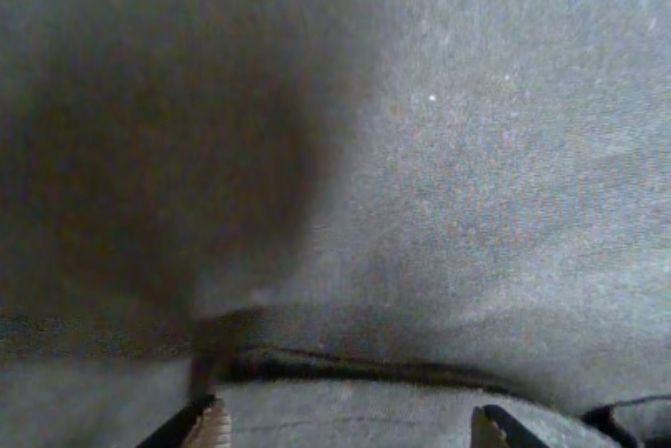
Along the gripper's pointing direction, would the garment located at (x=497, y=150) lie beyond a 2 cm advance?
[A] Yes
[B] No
A
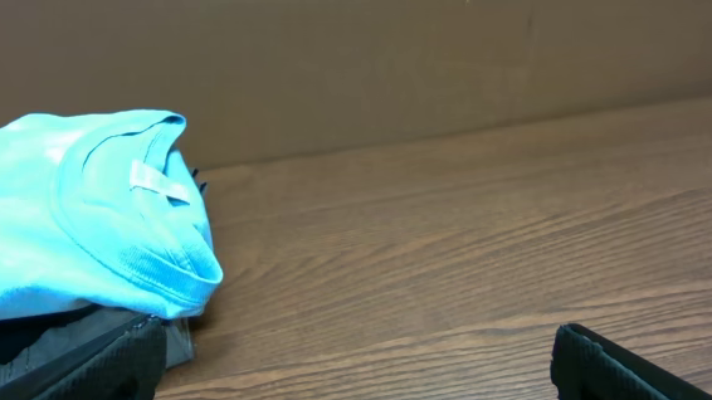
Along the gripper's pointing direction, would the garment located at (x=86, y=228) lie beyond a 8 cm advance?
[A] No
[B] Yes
B
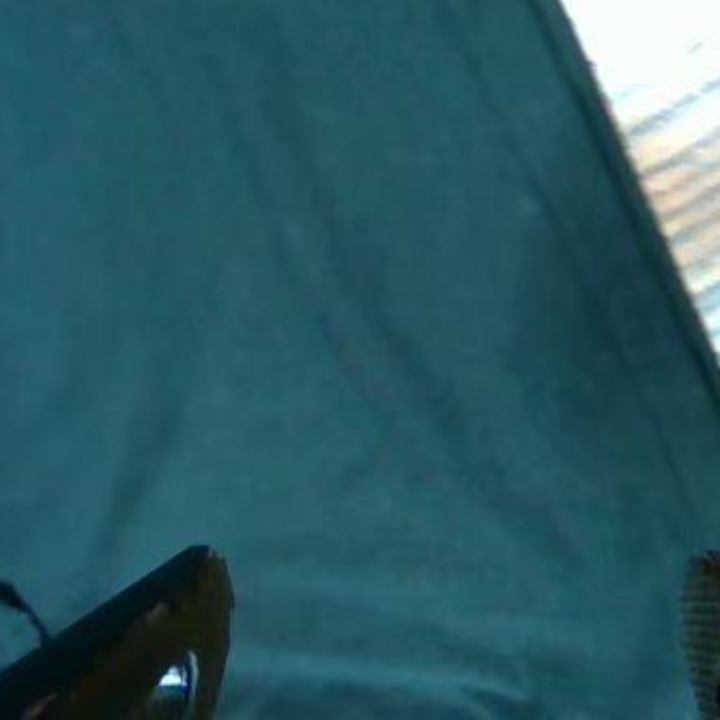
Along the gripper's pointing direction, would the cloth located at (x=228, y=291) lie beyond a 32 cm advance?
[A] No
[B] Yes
A
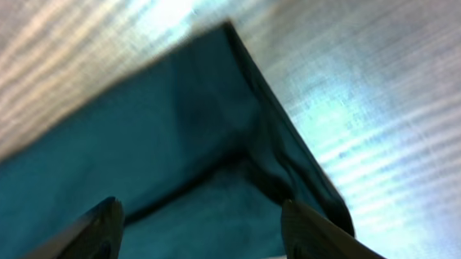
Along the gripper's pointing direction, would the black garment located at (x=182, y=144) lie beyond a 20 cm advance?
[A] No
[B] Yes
A
